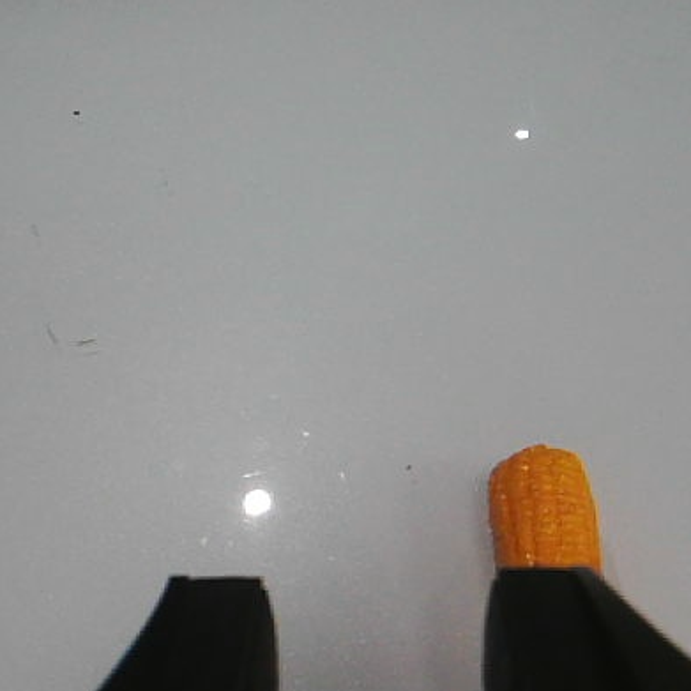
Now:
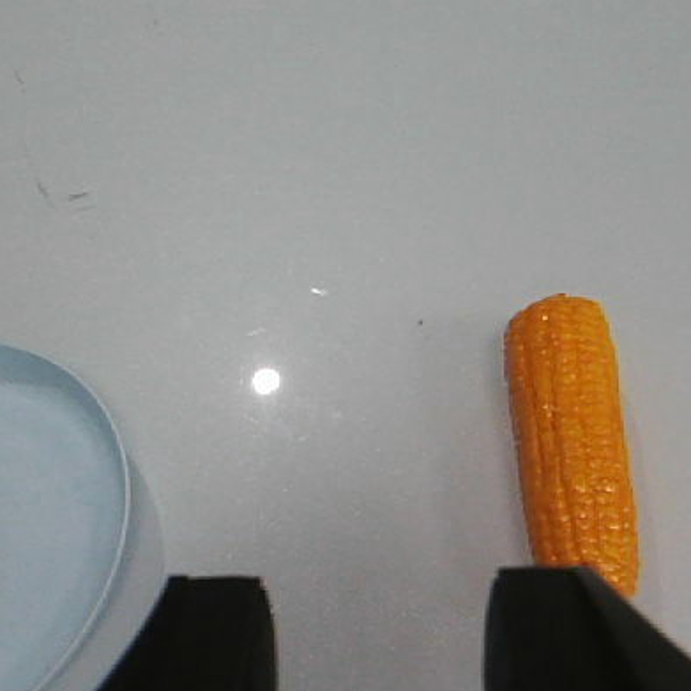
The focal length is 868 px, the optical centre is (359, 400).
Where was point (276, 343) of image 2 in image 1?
[268, 486]
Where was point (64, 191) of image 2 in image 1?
[71, 337]
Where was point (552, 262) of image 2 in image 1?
[533, 411]
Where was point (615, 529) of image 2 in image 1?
hidden
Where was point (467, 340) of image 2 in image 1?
[453, 485]
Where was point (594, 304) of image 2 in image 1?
[572, 457]
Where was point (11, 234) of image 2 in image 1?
[18, 377]
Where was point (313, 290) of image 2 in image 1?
[305, 434]
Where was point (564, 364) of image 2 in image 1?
[545, 515]
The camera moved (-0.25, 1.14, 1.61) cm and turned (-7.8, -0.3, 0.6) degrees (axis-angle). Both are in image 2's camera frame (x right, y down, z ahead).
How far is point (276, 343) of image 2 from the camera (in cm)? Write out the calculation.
Match in image 1: (268, 486)
Lens distortion: small
Corrected for the turn = (268, 486) rotated by (7.8, 0.3, -0.6) degrees = (273, 368)
Disparity in y = 368 - 343 = 25 px
Pixels from centre = 368 - 400 = -32 px
Depth = (focal length * move down - pixels from centre * move ahead) / disparity = (868 * 1.14 - (-32) * 1.61) / 25 = (989.52 - (-51.52)) / 25 = 1041.04 / 25 = 41.6 cm
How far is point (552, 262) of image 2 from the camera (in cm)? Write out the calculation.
Match in image 1: (533, 411)
Lens distortion: small
Corrected for the turn = (533, 411) rotated by (7.8, 0.3, -0.6) degrees = (539, 290)
Disparity in y = 290 - 262 = 28 px
Pixels from centre = 290 - 400 = -110 px
Depth = (focal length * move down - pixels from centre * move ahead) / disparity = (868 * 1.14 - (-110) * 1.61) / 28 = (989.52 - (-177.1)) / 28 = 1166.62 / 28 = 41.7 cm
